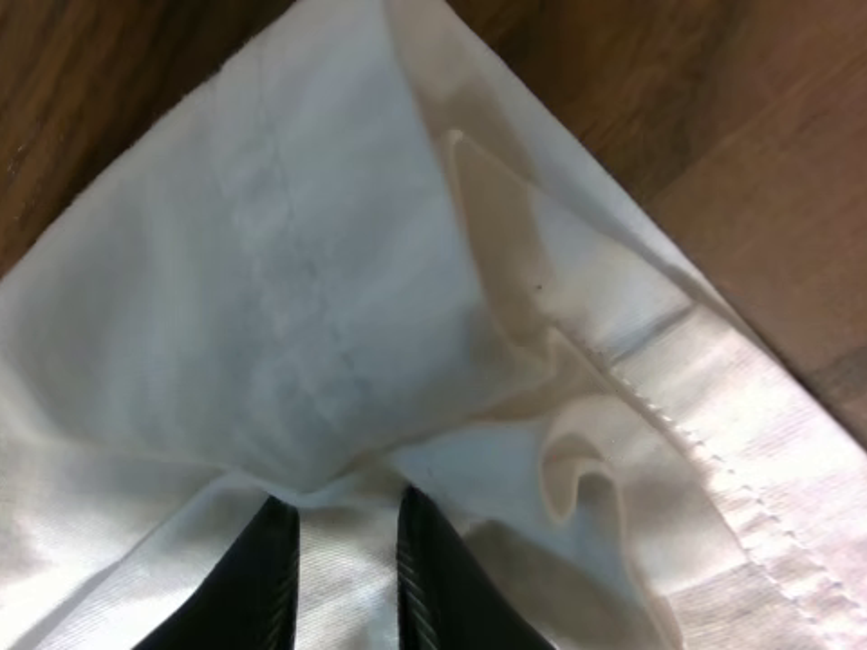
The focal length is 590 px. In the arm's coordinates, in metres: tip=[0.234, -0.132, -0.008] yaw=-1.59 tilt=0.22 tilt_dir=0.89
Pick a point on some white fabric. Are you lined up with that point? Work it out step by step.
White fabric: pixel (356, 300)
Going straight down, the gripper lands at: (348, 534)
Error right in the picture ≈ 0.002 m
Error up in the picture ≈ 0.040 m
Picture right, in the arm's axes = (cos(yaw), sin(yaw)) = (cos(-1.59), sin(-1.59)) = (-0.019, -1.000)
Picture up, in the arm's axes = (-sin(yaw), cos(yaw)) = (1.000, -0.019)
Move = error right × picture right + error up × picture up = 0.002 × (-0.019, -1.000) + 0.040 × (1.000, -0.019) = (0.040, -0.003) m
New position = tip + move = (0.234, -0.132) + (0.040, -0.003) = (0.274, -0.135) m
Distance to move = √(0.040² + (-0.003)²) = 0.040 m
Lined up (within 0.02 m)? 0.040 ≥ 0.02, so no
